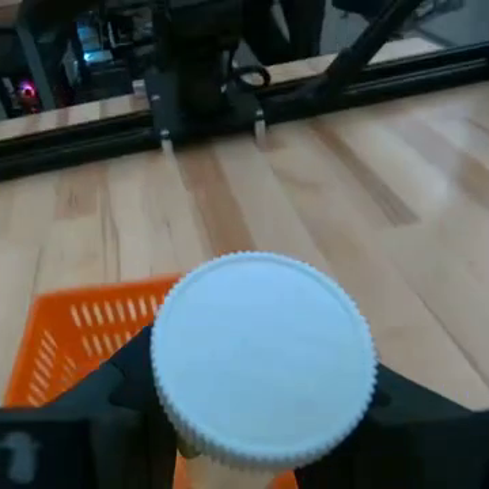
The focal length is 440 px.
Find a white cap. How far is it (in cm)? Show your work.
Position in the image: (262, 355)
Edge pixels: (152, 361), (375, 361)
Span in the image = 375 - 152 = 223 px
True span ≈ 2.6 cm
Distance from the camera = focal length · true span / span in the image = 440 · 2.6 / 223 = 5.1 cm
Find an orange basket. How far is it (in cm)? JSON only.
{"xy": [84, 319], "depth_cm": 27.1}
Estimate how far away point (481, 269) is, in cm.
30.0
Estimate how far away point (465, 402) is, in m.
0.232
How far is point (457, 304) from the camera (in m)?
0.280
